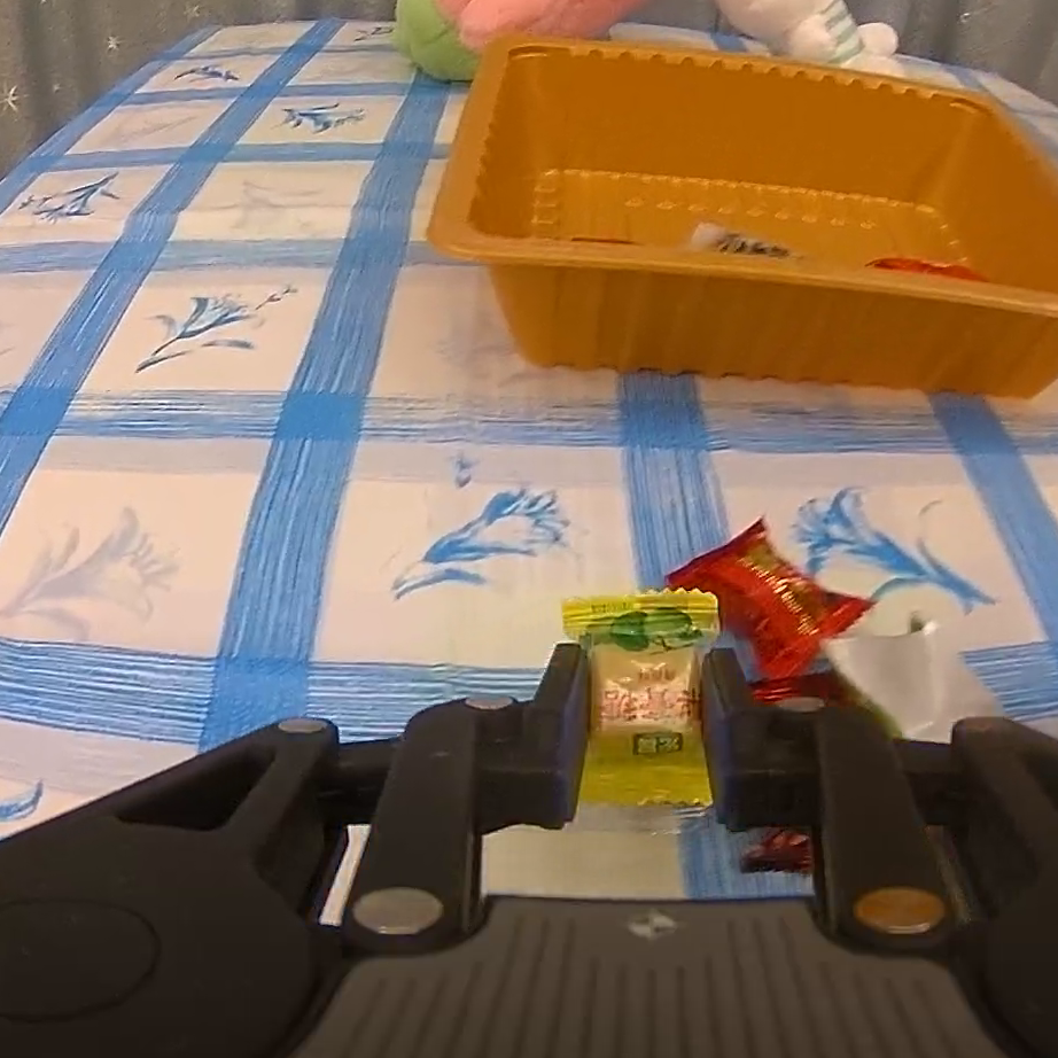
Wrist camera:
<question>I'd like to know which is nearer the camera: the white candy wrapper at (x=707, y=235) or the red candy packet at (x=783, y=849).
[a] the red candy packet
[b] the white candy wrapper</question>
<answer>[a]</answer>
